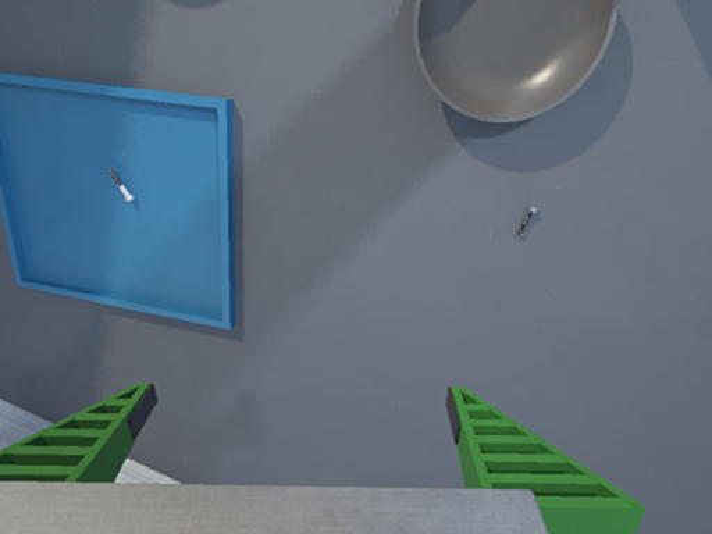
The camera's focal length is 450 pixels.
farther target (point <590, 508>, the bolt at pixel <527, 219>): the bolt at pixel <527, 219>
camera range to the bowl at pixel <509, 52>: 0.306 metres
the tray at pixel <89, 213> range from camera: 0.430 metres
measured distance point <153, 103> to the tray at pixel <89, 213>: 0.132 metres
